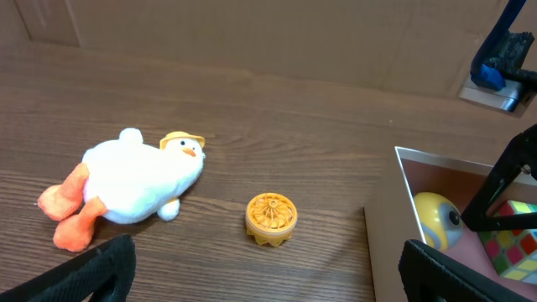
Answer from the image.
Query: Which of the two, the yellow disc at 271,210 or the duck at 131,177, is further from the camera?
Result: The yellow disc.
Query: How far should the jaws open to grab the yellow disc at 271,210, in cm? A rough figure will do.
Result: Approx. 5 centimeters.
